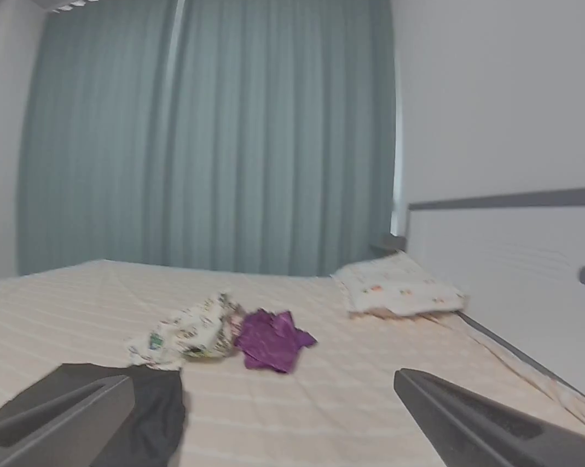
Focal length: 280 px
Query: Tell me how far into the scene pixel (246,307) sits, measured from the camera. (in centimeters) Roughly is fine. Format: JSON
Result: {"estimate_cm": 103}
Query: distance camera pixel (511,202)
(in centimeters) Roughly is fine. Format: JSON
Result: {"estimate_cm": 76}
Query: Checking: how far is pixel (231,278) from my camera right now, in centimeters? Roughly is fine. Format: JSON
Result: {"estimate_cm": 149}
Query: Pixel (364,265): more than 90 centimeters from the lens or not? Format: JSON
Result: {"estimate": true}
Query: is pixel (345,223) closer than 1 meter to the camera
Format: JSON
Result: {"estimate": false}
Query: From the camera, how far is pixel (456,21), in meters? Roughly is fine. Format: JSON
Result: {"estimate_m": 1.01}
